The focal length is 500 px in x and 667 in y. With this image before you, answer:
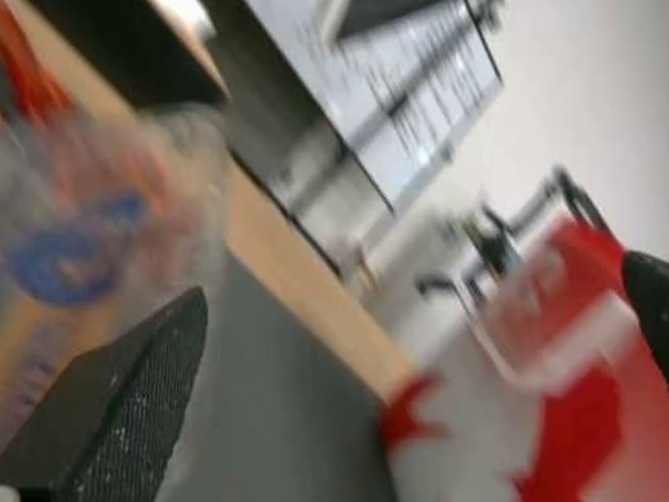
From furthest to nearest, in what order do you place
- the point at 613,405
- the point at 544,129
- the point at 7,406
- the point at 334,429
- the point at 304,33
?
the point at 544,129
the point at 304,33
the point at 334,429
the point at 613,405
the point at 7,406

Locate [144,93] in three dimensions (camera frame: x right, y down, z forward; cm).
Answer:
(-19.7, -12.4, 53.4)

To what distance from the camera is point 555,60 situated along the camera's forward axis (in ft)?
9.22

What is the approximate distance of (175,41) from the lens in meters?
0.52

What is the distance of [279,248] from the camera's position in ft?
2.17

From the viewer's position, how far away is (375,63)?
2.62 m

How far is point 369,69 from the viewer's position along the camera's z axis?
8.597ft

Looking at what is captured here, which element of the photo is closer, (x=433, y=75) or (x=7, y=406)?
(x=7, y=406)

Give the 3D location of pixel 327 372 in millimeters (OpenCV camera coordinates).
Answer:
(-7, 99, 549)

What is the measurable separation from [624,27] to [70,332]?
3.27 metres

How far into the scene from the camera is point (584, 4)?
106.73 inches

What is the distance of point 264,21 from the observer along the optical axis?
2.36 m

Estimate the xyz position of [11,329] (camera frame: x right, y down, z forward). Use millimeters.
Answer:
(-130, 24, 211)

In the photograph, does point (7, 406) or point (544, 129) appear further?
point (544, 129)

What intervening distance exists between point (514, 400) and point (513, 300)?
0.09 metres

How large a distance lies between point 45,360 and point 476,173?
3.02 metres

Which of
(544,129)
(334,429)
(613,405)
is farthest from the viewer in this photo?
(544,129)

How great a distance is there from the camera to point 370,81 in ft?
8.71

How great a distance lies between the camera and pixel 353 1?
99.6 centimetres

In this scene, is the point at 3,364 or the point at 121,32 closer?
the point at 3,364

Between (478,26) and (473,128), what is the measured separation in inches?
17.58

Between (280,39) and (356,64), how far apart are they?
0.41 meters

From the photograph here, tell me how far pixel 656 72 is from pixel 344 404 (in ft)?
10.41
